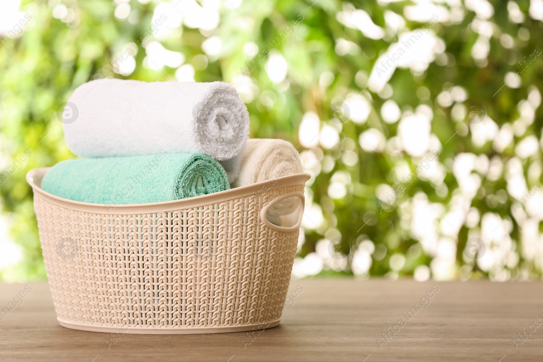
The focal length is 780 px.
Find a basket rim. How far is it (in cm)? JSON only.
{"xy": [163, 206], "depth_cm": 87.2}
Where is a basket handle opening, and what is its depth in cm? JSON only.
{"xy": [284, 212], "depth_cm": 94.4}
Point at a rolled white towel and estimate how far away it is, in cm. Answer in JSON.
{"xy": [157, 119], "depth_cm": 90.4}
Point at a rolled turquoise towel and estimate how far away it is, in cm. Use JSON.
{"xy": [135, 179], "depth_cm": 89.2}
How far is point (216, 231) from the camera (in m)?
0.88
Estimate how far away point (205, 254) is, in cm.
87.8
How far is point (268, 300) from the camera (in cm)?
92.8
